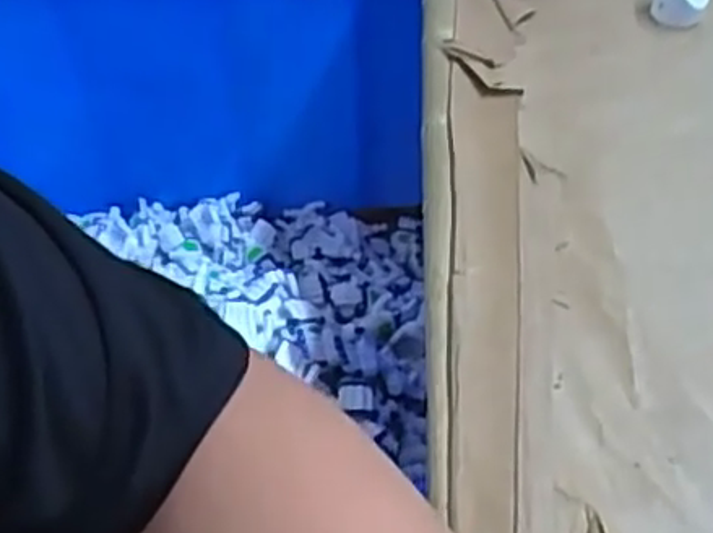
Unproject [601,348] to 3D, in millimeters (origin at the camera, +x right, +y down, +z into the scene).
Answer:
(113, 38, 439)

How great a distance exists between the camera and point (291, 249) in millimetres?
904

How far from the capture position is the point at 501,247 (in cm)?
47.3

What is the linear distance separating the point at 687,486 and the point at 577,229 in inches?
5.55

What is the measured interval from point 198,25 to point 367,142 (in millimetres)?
188

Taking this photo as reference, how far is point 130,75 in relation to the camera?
2.813 ft

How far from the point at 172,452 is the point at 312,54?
0.574 metres

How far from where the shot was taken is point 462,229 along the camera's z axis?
476mm

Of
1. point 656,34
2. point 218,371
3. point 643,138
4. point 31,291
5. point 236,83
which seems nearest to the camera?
point 31,291

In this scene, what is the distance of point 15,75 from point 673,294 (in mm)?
637

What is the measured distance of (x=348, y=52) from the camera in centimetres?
81.2

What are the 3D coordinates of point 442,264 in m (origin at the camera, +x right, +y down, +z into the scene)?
(0.042, -0.001, 0.466)

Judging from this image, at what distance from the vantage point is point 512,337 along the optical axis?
44.1cm

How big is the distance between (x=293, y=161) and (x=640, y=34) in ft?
1.386

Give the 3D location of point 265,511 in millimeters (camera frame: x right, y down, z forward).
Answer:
(-28, 75, 292)

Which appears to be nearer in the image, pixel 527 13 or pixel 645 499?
pixel 645 499

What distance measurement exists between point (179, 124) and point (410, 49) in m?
0.243

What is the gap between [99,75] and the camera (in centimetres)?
85.9

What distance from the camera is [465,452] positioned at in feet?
1.348

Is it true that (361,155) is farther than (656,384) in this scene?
Yes

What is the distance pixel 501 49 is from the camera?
56.5 cm

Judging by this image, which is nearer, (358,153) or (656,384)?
(656,384)

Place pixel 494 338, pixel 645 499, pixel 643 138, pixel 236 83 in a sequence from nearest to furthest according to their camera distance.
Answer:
pixel 645 499, pixel 494 338, pixel 643 138, pixel 236 83
